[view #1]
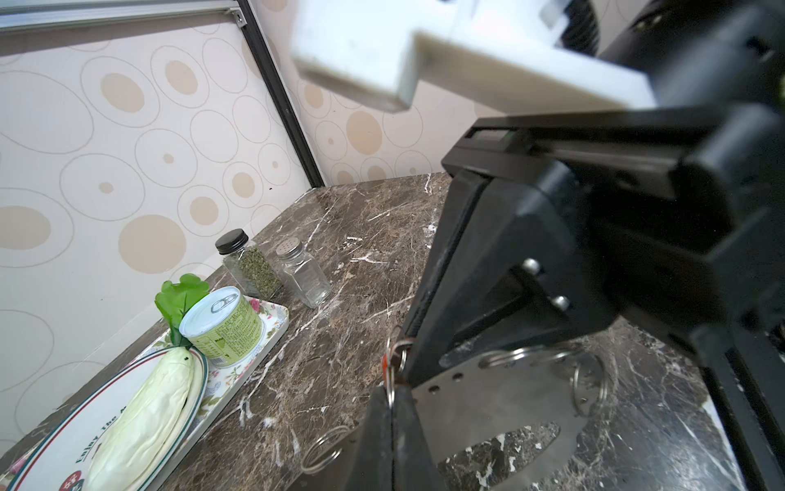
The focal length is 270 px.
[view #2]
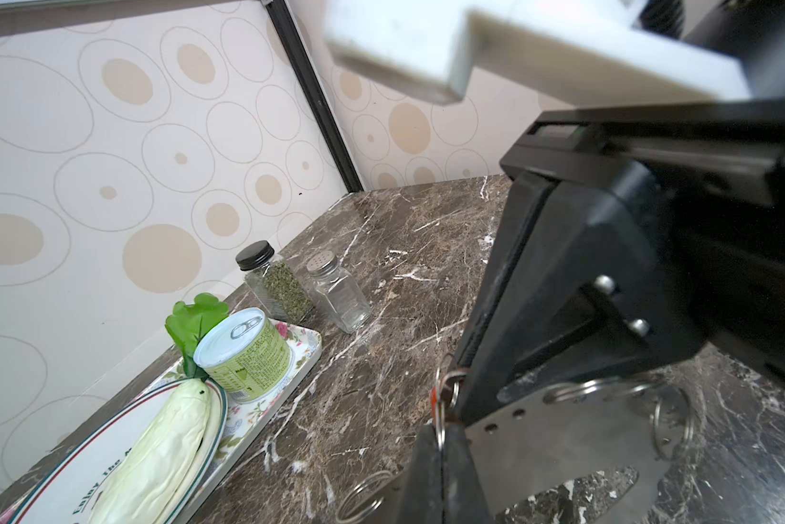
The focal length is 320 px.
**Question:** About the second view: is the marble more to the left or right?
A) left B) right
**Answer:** B)

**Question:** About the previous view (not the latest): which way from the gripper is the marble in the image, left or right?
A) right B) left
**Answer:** A)

